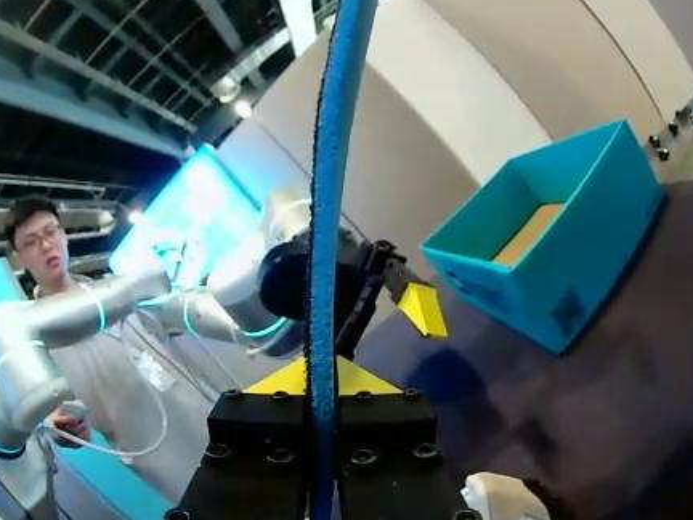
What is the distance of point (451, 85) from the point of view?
1594mm

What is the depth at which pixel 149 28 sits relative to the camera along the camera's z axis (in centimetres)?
330.0

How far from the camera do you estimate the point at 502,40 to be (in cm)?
157.9

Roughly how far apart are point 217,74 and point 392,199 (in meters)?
5.212

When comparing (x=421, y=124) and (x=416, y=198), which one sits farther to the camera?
(x=416, y=198)

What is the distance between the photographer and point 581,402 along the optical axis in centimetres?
26.4

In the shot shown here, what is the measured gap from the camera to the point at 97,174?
466.6 centimetres

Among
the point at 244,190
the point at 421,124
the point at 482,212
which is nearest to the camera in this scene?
the point at 482,212

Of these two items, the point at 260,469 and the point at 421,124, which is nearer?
the point at 260,469

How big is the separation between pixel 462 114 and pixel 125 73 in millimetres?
4905

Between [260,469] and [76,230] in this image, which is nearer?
[260,469]

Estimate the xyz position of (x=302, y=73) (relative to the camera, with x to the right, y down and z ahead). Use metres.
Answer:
(-0.230, -1.016, 1.632)

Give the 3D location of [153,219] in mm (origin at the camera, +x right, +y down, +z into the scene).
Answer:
(-1101, -220, 1697)

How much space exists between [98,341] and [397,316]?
30.47 inches

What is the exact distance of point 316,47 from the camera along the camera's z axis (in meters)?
1.540

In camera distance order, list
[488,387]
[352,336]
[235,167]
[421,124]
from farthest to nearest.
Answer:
[235,167], [421,124], [488,387], [352,336]

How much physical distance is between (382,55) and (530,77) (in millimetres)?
969

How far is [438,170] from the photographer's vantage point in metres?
1.628

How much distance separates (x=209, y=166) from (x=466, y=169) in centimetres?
131.8

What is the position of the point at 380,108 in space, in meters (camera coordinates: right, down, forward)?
(0.183, -0.761, 1.582)

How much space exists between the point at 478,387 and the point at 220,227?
155.9 cm

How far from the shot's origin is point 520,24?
1463mm

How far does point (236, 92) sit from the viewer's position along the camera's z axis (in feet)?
18.783
